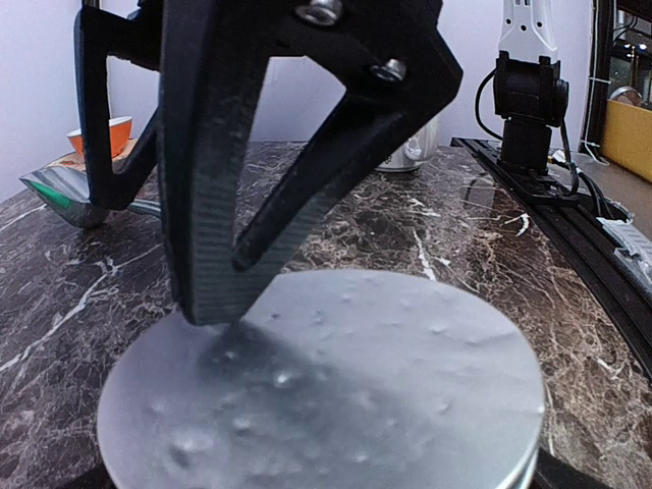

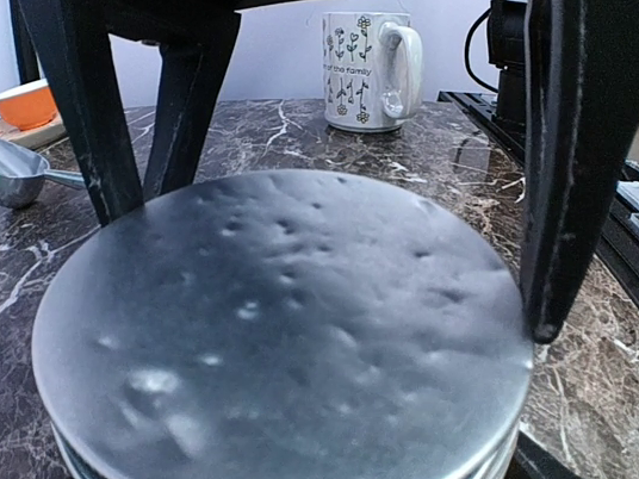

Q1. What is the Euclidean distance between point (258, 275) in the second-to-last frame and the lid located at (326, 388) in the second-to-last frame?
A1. about 2.7 centimetres

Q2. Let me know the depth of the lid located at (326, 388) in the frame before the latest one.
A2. about 5.9 centimetres

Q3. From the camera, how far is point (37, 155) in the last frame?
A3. about 28.0 centimetres

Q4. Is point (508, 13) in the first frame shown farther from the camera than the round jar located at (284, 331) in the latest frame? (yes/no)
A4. yes

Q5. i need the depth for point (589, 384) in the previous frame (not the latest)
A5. about 12.2 centimetres

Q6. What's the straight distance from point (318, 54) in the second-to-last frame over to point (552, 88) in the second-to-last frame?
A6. about 36.0 centimetres

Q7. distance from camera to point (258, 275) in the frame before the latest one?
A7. about 7.2 centimetres

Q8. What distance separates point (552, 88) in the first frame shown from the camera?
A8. about 28.5 centimetres

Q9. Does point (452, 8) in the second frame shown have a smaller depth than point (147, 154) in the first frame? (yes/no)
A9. no

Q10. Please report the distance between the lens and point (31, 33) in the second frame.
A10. about 6.5 centimetres

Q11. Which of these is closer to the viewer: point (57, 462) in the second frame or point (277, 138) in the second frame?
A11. point (57, 462) in the second frame

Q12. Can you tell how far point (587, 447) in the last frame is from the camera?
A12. about 10.8 centimetres

